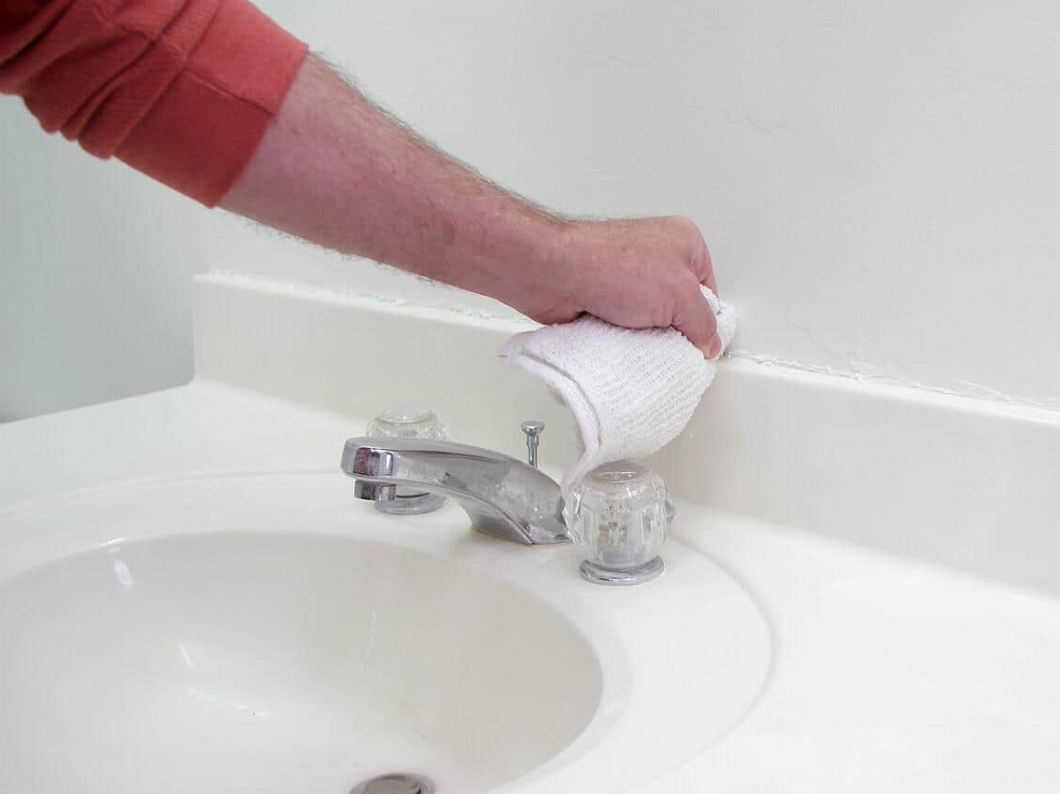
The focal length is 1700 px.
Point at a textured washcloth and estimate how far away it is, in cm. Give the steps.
Location: (620, 382)
Opposite edges: (504, 360), (712, 376)
Size in pixels = sqrt((712 - 504)**2 + (376 - 360)**2) = 209 px
True size ~ 11.0 cm
Distance from the camera = focal length * true size / size in pixels = 1700 * 11.0 / 209 = 89.5 cm
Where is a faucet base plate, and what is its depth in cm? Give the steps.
Location: (621, 574)
Opposite edges: (581, 574), (665, 570)
Size in pixels = sqrt((665 - 581)**2 + (574 - 570)**2) = 84 px
True size ~ 4.6 cm
Distance from the camera = focal length * true size / size in pixels = 1700 * 4.6 / 84 = 93.1 cm
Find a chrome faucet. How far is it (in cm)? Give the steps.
Location: (464, 481)
Opposite edges: (346, 449), (561, 510)
Size in pixels = sqrt((561 - 346)**2 + (510 - 449)**2) = 223 px
True size ~ 12.5 cm
Distance from the camera = focal length * true size / size in pixels = 1700 * 12.5 / 223 = 95.3 cm
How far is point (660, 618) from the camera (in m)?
0.88
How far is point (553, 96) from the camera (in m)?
1.06
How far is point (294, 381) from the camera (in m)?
1.24
